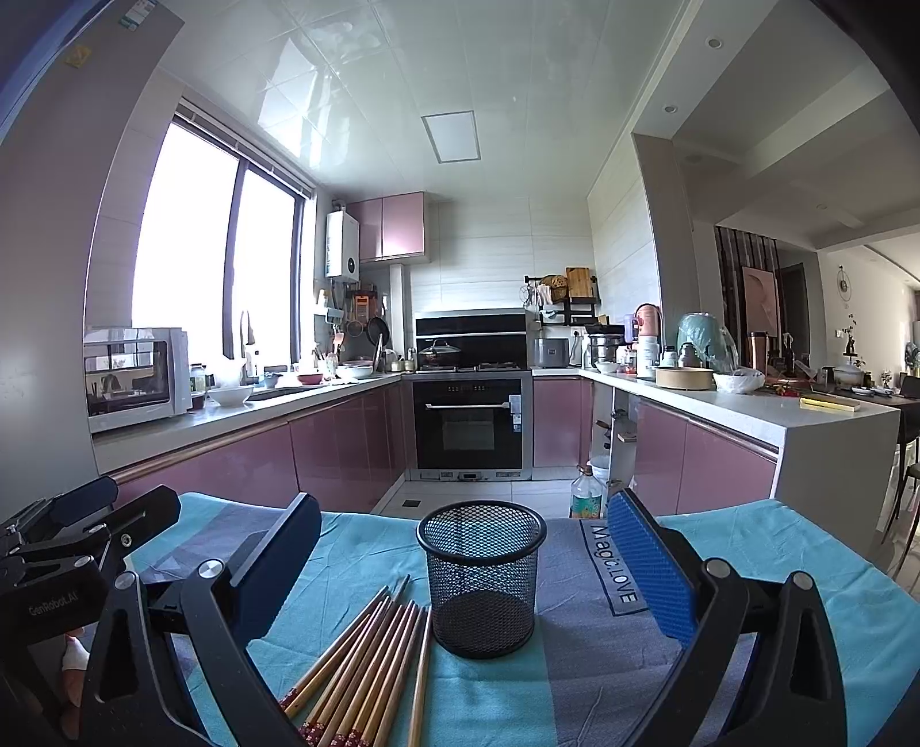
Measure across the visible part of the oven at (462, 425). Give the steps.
Actual size ≈ 78.6 cm
Edge pixels: (414, 425), (532, 425)
Size in the image = 532 - 414 = 118 px
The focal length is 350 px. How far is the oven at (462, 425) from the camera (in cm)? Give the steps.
Depth = focal length · actual size / size in the image = 350 · 78.6 / 118 = 233.1 cm
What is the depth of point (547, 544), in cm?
32.8
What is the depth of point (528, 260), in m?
2.631
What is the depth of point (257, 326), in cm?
179.0
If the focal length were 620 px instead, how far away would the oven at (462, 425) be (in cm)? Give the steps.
Depth = focal length · actual size / size in the image = 620 · 78.6 / 118 = 413.0 cm
